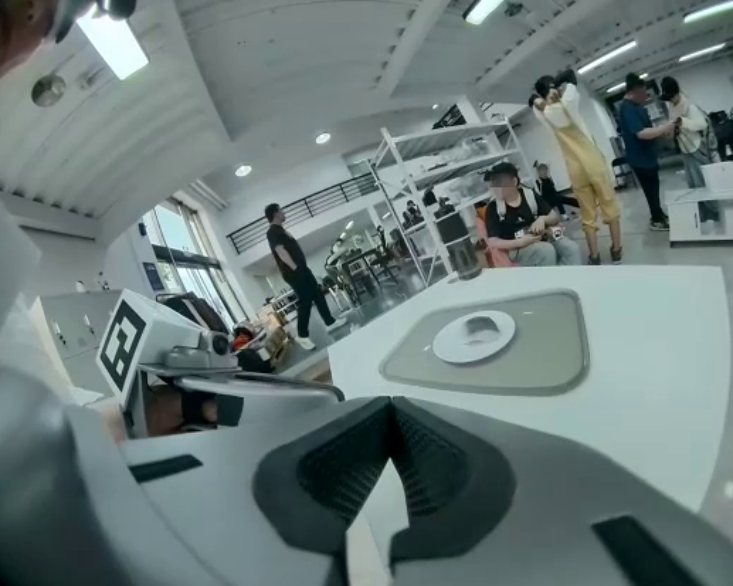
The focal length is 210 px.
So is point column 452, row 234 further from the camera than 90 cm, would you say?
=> no
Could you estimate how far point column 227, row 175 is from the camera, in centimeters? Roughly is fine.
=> about 583 cm
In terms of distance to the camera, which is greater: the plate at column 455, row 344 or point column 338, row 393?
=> the plate at column 455, row 344
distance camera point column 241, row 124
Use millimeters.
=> about 1824 mm
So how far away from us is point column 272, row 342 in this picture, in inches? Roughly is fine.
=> about 113 in
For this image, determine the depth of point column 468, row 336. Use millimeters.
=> about 351 mm
